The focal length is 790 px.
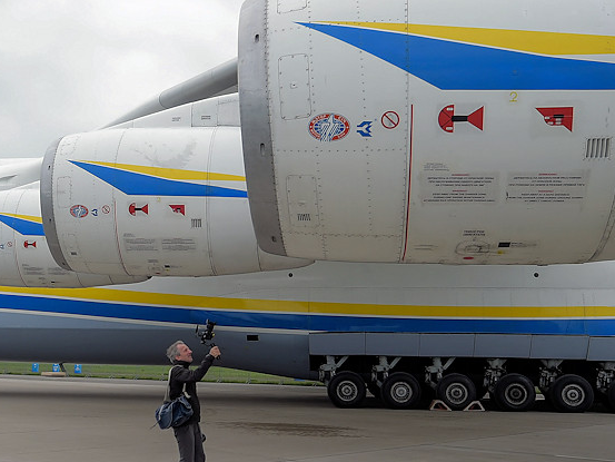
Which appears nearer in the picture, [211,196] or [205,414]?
[211,196]

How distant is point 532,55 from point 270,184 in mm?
2093

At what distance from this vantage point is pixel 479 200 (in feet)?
19.5

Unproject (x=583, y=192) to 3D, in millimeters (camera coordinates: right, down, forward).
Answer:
(1933, -279, 5939)

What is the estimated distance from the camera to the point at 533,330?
47.8 feet

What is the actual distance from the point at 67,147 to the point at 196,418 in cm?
629

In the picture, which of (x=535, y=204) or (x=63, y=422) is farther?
(x=63, y=422)

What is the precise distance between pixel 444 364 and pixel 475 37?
9.85 metres

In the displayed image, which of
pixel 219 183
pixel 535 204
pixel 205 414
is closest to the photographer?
pixel 535 204

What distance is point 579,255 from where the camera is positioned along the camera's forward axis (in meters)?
6.39

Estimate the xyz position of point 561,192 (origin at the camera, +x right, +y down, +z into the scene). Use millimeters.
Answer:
(1782, -280, 5939)

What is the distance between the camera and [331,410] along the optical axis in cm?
1465

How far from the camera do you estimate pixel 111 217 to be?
10773 millimetres

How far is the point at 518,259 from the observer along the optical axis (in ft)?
21.2

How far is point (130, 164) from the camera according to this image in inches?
426

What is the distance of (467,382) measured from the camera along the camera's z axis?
48.5 feet

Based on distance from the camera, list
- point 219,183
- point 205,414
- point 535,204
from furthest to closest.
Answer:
point 205,414 > point 219,183 > point 535,204

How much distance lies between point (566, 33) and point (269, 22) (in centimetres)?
215

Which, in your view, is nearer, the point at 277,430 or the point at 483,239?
the point at 483,239

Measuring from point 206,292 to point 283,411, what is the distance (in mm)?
2759

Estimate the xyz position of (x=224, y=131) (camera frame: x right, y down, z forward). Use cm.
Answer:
(-119, -139, 1108)

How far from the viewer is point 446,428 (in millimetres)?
11782

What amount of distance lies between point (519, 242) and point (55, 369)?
106 ft
